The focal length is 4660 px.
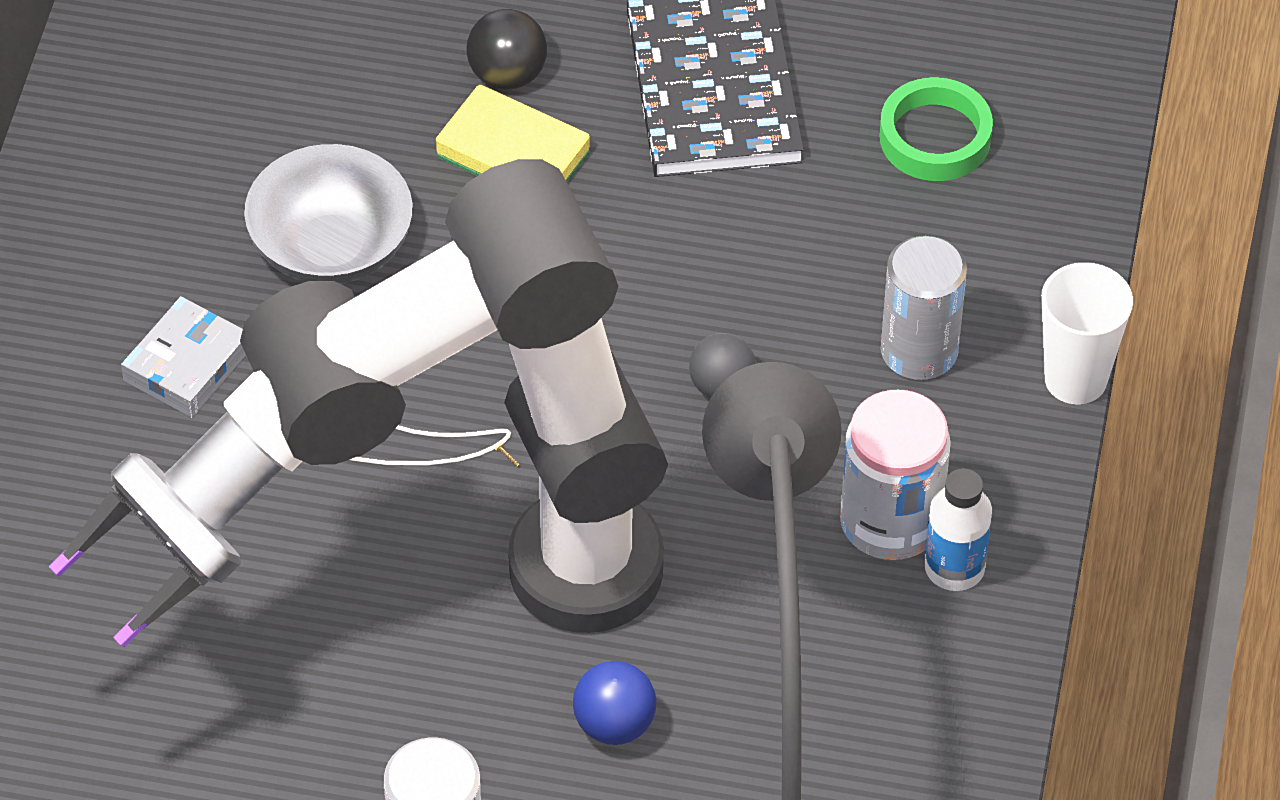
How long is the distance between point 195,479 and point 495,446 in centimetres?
41.3

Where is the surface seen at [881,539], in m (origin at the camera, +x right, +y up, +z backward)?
(0.197, -0.114, -3.813)

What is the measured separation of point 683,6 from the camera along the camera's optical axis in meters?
4.170

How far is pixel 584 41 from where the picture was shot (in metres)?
4.170

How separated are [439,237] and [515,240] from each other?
24.71 inches

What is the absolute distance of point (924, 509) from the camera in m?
3.787

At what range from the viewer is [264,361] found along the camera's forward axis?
139.89 inches

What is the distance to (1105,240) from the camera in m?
4.041

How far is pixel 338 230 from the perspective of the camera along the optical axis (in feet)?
13.240

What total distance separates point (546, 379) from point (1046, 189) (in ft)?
2.300

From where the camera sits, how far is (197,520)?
3.557 metres

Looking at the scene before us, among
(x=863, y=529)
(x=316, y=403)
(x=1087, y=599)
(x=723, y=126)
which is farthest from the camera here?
(x=1087, y=599)

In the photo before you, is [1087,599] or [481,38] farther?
[1087,599]

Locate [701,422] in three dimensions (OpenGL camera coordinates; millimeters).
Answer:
(52, -19, -3923)

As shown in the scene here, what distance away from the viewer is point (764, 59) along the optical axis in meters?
4.135

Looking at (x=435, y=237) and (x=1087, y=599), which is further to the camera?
(x=1087, y=599)

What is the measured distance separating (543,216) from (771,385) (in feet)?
0.935
